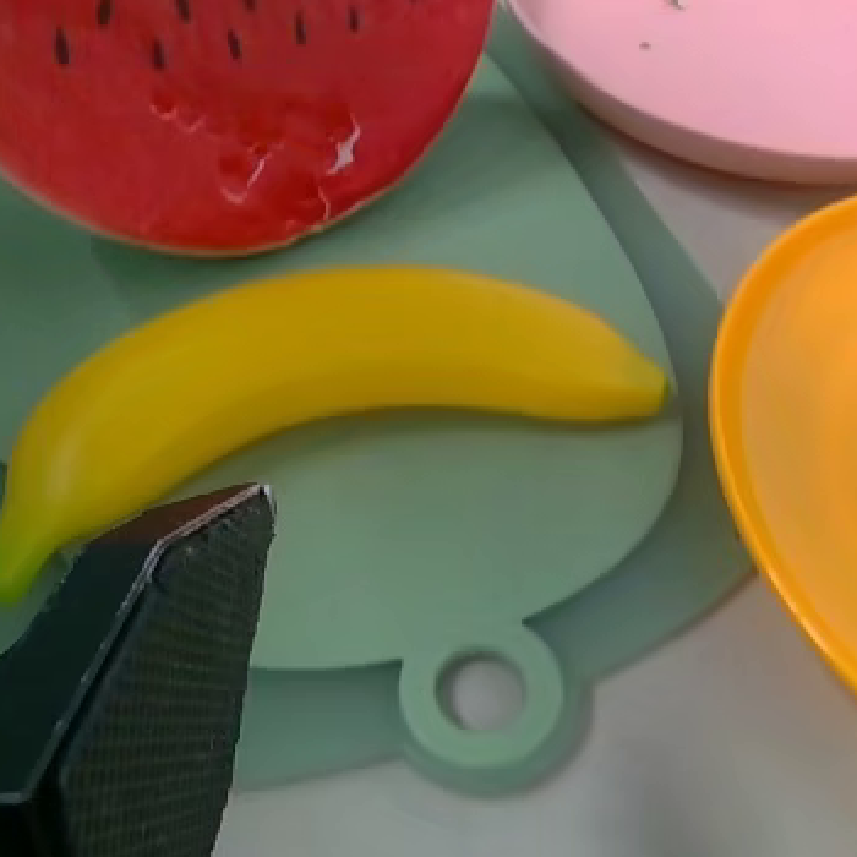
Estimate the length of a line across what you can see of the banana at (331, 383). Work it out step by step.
Actual size ~ 13.2 cm
Opposite edges: (8, 479), (583, 309)
Size in the image = sqrt((583 - 8)**2 + (479 - 309)**2) = 600 px
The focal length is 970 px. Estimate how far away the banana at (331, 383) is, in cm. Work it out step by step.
Depth = focal length * actual size / size in the image = 970 * 13.2 / 600 = 21.3 cm
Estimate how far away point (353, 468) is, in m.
0.229
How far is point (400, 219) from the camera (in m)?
0.282
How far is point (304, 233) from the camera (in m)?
0.266
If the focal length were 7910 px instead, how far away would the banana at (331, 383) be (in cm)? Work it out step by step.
Depth = focal length * actual size / size in the image = 7910 * 13.2 / 600 = 174.0 cm
